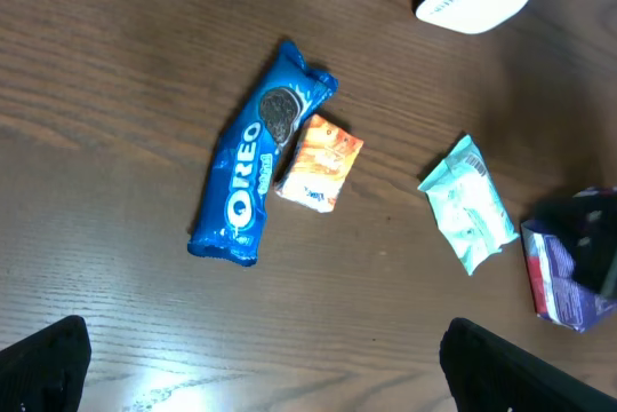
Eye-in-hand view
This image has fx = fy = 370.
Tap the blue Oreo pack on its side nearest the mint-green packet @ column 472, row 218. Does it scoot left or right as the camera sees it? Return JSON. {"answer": "left"}
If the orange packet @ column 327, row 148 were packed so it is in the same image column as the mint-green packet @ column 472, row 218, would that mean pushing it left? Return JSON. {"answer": "no"}
